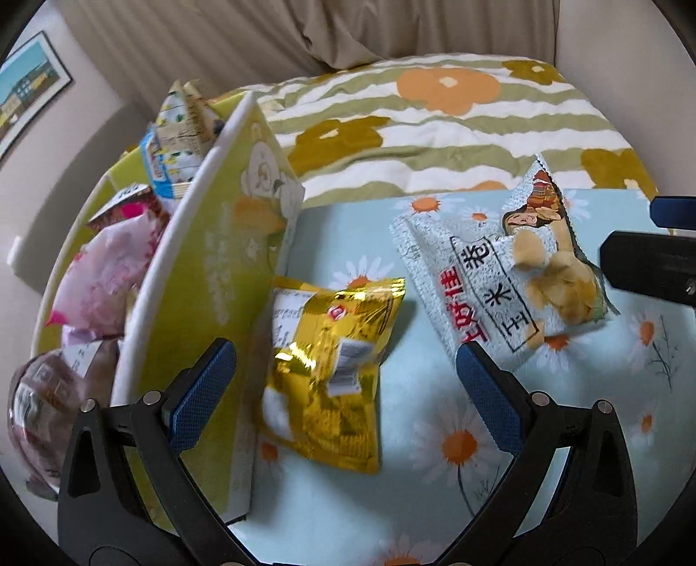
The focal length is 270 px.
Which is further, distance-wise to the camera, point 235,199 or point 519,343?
point 235,199

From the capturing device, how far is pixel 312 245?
9.32 inches

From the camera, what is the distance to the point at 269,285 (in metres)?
0.192

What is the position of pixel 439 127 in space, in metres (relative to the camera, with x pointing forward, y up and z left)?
(0.524, 0.312, -0.206)

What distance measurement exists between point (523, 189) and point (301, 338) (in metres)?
0.155

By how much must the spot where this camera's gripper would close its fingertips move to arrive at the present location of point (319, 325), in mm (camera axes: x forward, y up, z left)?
(14, 2, 16)

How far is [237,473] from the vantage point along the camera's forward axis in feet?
0.421

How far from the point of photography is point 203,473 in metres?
0.097

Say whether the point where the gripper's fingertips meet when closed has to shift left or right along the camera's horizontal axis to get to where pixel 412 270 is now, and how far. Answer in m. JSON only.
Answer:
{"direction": "right", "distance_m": 0.038}

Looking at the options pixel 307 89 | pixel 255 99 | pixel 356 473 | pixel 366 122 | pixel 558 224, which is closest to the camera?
pixel 558 224

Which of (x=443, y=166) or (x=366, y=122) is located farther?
(x=366, y=122)

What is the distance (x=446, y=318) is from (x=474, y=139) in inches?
20.42

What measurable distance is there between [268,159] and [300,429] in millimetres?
186

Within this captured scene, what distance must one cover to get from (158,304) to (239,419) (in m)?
0.099

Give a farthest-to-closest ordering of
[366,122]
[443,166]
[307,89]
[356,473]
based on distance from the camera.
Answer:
[307,89] → [366,122] → [443,166] → [356,473]

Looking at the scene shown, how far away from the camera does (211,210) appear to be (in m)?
0.123

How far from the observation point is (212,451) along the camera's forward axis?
0.110 m

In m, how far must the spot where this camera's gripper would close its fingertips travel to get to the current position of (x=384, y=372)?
0.056

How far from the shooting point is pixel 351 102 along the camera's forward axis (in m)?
0.678

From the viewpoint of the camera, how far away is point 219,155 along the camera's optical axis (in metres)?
0.126

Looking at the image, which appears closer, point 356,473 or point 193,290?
point 193,290

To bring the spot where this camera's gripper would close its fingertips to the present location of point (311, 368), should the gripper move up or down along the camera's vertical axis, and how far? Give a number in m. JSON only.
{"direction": "down", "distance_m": 0.019}

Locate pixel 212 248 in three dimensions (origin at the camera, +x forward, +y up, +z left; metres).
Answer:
(0.125, 0.009, 0.069)

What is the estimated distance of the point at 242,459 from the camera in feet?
0.452

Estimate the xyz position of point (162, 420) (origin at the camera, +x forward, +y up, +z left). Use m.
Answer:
(0.054, -0.045, 0.054)

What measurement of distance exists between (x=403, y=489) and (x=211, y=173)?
0.215 m

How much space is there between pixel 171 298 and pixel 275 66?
133.7 centimetres
